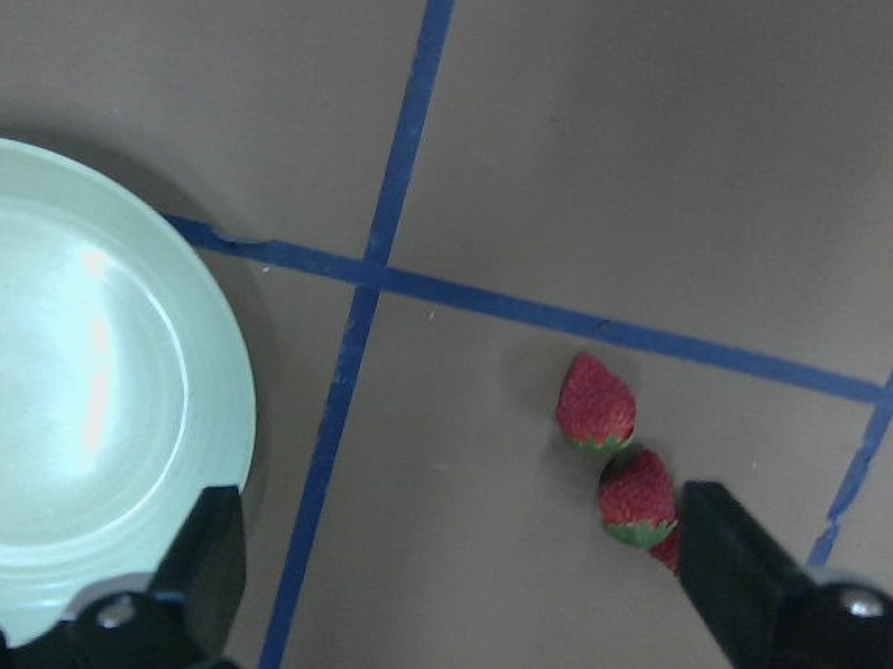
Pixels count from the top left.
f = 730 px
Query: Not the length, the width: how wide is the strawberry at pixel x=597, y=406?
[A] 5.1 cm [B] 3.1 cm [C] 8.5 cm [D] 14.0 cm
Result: B
